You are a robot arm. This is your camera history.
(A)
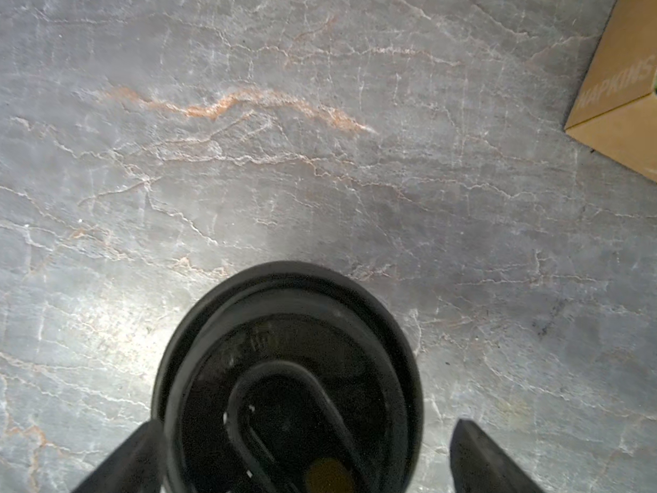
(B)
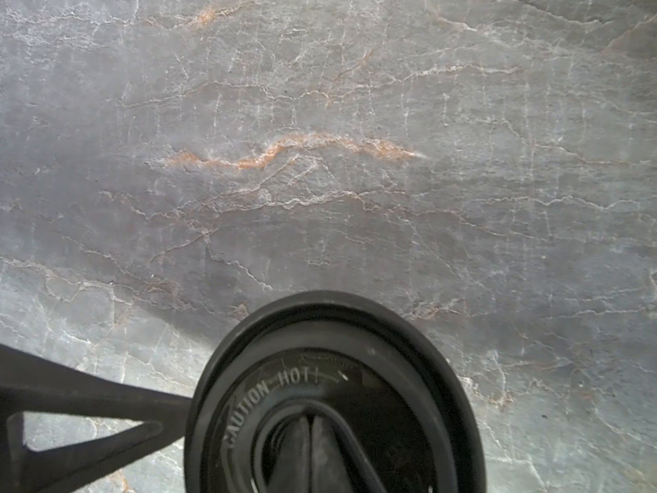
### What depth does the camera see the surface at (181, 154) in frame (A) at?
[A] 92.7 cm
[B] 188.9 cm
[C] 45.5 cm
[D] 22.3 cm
D

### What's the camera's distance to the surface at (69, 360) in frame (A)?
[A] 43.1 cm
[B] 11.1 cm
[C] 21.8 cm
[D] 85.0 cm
C

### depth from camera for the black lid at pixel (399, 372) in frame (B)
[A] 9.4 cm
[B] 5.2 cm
A

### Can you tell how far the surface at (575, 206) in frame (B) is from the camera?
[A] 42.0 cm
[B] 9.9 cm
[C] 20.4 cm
C

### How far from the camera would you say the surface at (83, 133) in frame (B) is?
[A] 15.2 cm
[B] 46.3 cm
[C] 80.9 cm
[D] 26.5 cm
D

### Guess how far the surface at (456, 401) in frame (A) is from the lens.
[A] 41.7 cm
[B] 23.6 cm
B

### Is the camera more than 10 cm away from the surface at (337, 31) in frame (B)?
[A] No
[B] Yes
B

